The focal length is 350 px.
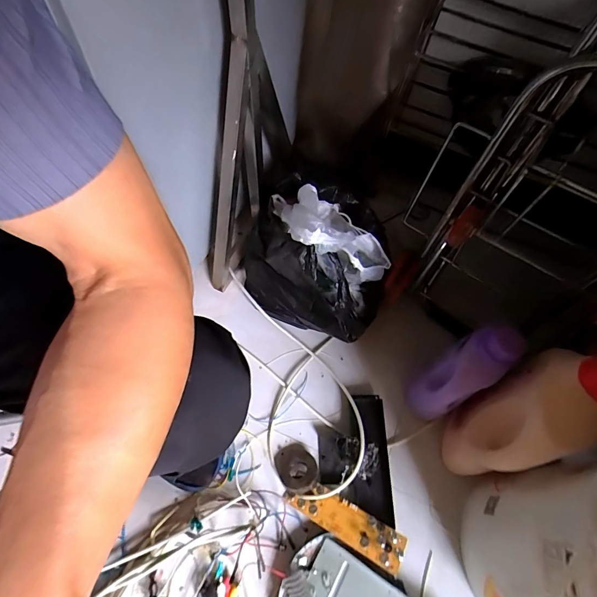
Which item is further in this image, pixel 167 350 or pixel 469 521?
pixel 469 521

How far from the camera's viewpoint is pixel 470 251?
0.609 metres

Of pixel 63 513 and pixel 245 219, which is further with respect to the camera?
pixel 245 219

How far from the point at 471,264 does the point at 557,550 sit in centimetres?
42.1

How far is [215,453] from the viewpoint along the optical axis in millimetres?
279

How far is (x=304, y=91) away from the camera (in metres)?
0.928

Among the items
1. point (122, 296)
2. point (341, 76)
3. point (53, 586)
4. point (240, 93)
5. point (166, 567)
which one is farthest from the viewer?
point (341, 76)

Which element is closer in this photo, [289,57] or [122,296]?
[122,296]

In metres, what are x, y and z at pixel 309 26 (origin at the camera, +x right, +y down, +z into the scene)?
(0.025, -0.616, 0.778)

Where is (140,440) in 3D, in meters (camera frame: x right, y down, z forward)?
(-0.083, 0.074, 0.189)

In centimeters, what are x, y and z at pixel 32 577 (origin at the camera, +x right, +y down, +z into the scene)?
(-11.1, 11.6, 15.3)

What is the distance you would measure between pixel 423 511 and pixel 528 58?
81.5 cm

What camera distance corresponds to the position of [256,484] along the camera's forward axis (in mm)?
643

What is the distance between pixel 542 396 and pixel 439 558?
33.6 cm

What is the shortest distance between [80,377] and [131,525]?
560mm

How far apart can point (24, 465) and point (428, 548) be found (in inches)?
25.93

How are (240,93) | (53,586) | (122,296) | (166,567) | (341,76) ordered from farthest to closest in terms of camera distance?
(341,76) > (166,567) > (240,93) > (122,296) > (53,586)

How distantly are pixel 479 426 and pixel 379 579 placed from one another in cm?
29.0

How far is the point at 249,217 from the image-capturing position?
848mm

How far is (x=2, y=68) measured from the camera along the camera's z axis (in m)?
0.143

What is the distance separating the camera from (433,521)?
0.638 metres

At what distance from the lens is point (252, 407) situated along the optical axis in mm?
697

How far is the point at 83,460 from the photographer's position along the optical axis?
0.173m
